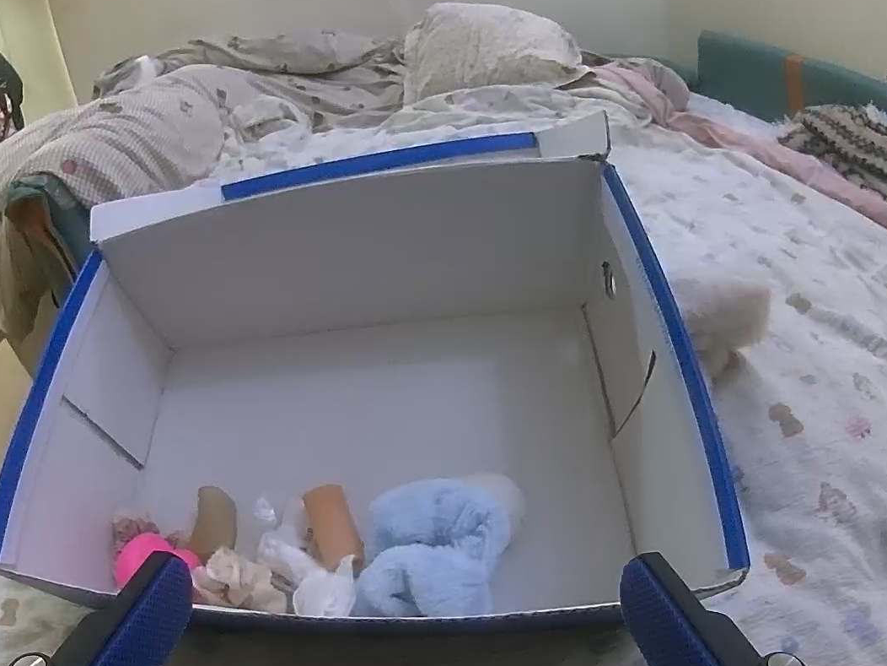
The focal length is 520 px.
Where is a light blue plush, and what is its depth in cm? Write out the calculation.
Location: (439, 535)
Opposite edges: (372, 542), (497, 560)
Size in the image = √((497 − 372)² + (560 − 542)²) = 126 px
Actual size ≈ 6.0 cm
Depth = focal length × actual size / size in the image = 520 × 6.0 / 126 = 24.8 cm
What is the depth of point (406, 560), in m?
0.21
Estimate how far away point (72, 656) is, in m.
0.07
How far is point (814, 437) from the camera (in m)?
0.28
